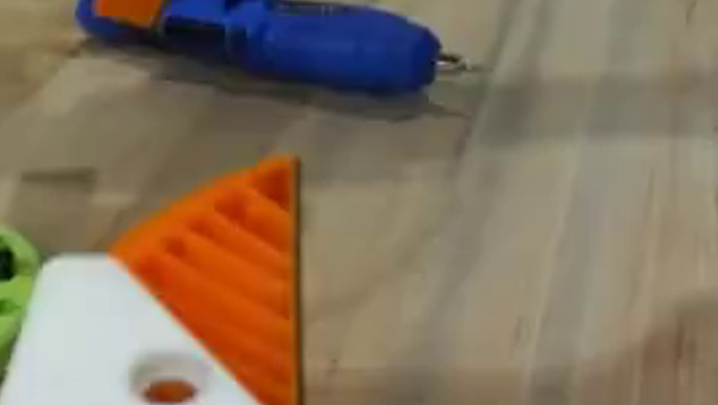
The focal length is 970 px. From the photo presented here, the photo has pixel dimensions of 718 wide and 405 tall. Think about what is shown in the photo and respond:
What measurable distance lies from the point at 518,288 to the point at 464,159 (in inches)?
3.69

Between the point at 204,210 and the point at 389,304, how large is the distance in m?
0.25

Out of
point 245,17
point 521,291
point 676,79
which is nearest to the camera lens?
point 521,291

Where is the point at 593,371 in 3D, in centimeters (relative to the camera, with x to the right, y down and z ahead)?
(8.9, 6.4, 38.9)

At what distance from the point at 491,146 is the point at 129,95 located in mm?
194

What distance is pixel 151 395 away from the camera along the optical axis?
13.3cm

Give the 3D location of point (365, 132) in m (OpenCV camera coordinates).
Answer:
(0.003, -0.036, 0.506)

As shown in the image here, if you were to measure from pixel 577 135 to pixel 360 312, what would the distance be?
18.3 cm

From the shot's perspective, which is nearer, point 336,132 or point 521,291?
point 521,291

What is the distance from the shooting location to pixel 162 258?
156 millimetres

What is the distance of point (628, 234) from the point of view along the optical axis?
457 millimetres

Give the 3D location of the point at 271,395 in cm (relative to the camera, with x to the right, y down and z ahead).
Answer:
(-1.2, 2.6, 13.3)

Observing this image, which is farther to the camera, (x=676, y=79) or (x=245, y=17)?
(x=676, y=79)

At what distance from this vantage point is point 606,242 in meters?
0.45

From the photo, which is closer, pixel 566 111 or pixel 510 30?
pixel 566 111

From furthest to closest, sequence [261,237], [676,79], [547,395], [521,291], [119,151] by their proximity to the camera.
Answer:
[676,79]
[119,151]
[521,291]
[547,395]
[261,237]

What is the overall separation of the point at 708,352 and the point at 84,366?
0.33 m

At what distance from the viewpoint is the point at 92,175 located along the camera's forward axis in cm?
45.8

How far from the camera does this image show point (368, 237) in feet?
1.44

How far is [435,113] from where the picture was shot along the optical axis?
525mm

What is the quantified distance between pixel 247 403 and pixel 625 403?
0.28 meters

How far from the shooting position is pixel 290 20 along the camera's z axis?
515 millimetres

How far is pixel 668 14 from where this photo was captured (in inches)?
25.35
